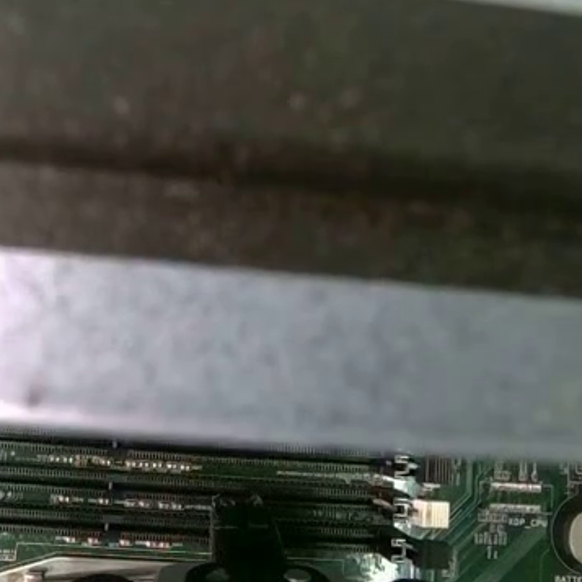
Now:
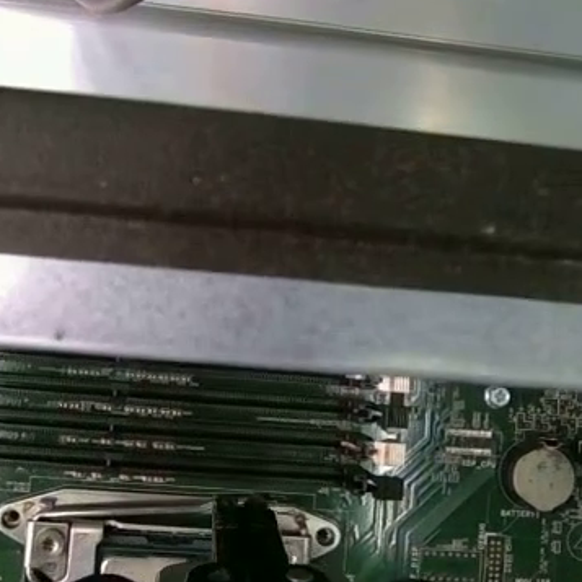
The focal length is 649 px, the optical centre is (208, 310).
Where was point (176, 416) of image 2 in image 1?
[185, 471]
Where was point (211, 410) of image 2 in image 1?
[224, 463]
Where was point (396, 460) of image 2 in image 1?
[440, 522]
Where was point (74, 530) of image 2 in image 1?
out of view
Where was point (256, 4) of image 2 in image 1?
hidden
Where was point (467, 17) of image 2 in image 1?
hidden
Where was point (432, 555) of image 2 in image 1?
out of view
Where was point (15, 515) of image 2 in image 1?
out of view
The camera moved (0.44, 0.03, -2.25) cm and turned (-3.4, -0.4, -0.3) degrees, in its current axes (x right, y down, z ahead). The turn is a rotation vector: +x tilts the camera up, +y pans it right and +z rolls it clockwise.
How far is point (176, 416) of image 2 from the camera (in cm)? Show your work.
In image 1: (185, 471)
Lens distortion: small
Corrected for the turn = (185, 471) rotated by (3.4, 0.4, 0.3) degrees = (189, 431)
Disparity in y = 431 - 416 = 15 px
Pixels from centre = 431 - 310 = 121 px
Depth = (focal length * move down - pixels from centre * move ahead) / disparity = (649 * 0.03 - 121 * (-2.25)) / 15 = (19.47 - (-272.25)) / 15 = 291.72 / 15 = 19.4 cm
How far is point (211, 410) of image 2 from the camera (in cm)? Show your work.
In image 1: (224, 463)
Lens distortion: small
Corrected for the turn = (224, 463) rotated by (3.4, 0.4, 0.3) degrees = (228, 423)
Disparity in x = 228 - 211 = 17 px
Pixels from centre = 228 - 208 = 20 px
Depth = (focal length * move right - pixels from centre * move ahead) / disparity = (649 * 0.44 - 20 * (-2.25)) / 17 = (285.56 - (-45)) / 17 = 330.56 / 17 = 19.4 cm
